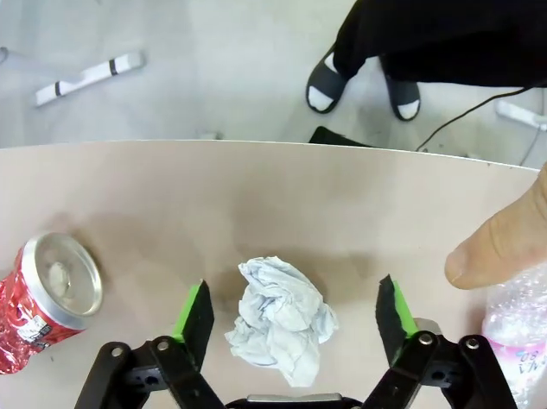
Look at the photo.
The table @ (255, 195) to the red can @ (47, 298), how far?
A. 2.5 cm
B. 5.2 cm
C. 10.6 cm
C.
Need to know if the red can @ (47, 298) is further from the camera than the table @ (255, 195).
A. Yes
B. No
B.
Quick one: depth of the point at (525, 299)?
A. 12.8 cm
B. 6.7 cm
A.
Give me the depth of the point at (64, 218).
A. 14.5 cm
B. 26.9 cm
A.
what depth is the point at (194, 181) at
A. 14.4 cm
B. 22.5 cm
A.
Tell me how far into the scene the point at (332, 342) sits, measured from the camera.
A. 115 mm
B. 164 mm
B.
